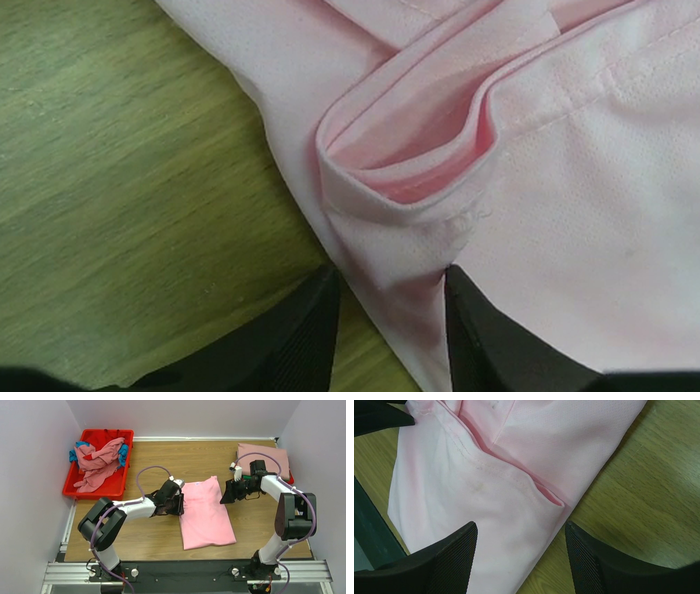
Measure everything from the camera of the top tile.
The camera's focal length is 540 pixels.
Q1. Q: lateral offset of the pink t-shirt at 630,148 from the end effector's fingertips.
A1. The arm's lateral step to align the jaws with the pink t-shirt at 630,148 is 7.0 centimeters to the right.

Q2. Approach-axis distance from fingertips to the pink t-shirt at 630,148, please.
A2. The axial distance from the jaws to the pink t-shirt at 630,148 is 3.2 centimeters.

